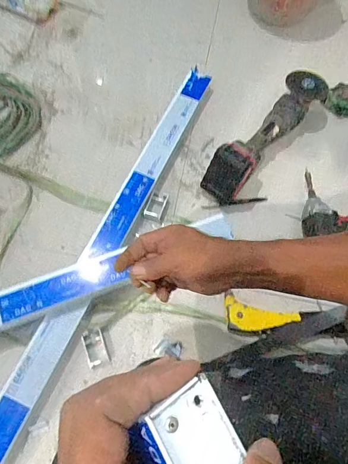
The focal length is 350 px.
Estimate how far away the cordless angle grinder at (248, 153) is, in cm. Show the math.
Edge pixels: (315, 73), (210, 194)
Real size: about 36.2 cm
Size in the image = sqrt((315 - 210)^2 + (194 - 73)^2) = 160 px
Depth = focal length * real size / size in the image = 350 * 36.2 / 160 = 79.2 cm
